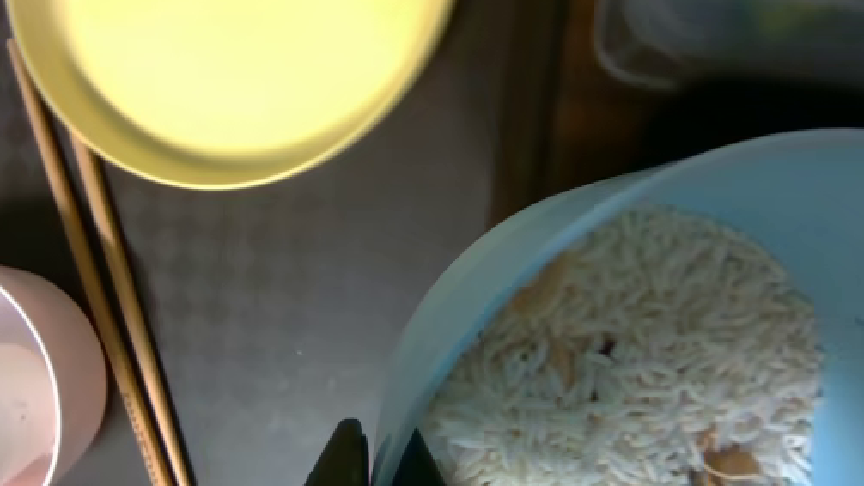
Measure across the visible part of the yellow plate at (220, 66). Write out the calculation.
Physical span ≈ 16.0 cm
Opposite edges: (31, 72), (418, 72)
Apparent span = 418 − 31 = 387 px
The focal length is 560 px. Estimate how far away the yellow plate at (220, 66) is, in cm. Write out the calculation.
Depth = focal length × physical span ÷ apparent span = 560 × 16.0 ÷ 387 = 23.2 cm
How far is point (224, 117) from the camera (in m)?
0.229
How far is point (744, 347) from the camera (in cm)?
10.4
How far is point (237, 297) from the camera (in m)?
0.240
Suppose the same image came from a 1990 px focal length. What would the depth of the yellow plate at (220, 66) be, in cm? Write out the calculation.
Depth = focal length × physical span ÷ apparent span = 1990 × 16.0 ÷ 387 = 82.3 cm
